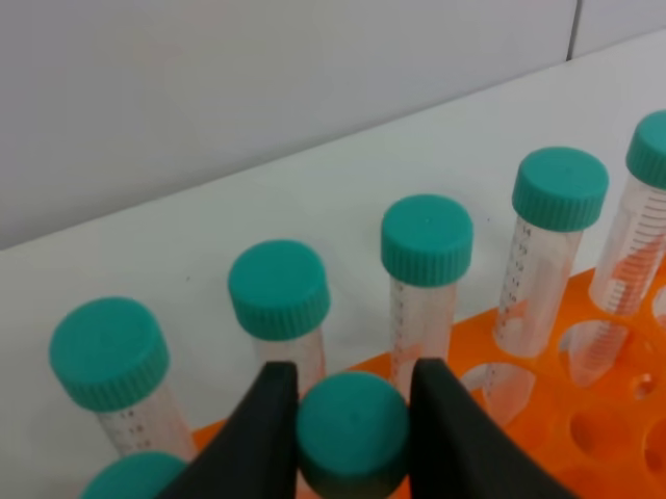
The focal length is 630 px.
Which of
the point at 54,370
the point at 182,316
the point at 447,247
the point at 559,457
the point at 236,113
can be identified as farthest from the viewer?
the point at 236,113

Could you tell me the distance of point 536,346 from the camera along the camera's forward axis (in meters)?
0.20

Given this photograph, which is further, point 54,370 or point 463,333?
point 463,333

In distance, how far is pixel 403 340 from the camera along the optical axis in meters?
0.17

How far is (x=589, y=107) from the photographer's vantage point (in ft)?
1.29

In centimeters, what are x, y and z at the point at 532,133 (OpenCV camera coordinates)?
(11.4, -7.1, 37.8)

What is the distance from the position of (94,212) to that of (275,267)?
0.794 feet

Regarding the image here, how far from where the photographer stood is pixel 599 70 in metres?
0.42

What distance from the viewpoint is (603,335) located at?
0.21 metres

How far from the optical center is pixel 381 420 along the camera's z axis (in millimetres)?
108

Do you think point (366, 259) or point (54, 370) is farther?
point (366, 259)

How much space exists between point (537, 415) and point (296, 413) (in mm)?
126

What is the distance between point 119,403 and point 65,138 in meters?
0.23

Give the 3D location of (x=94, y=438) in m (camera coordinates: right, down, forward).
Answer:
(-0.095, 0.072, 0.246)

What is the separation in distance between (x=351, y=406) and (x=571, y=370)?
14.9cm

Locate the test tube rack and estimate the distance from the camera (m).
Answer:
(615, 426), 0.198 m

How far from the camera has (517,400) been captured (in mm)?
217

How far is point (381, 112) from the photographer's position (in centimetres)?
39.6
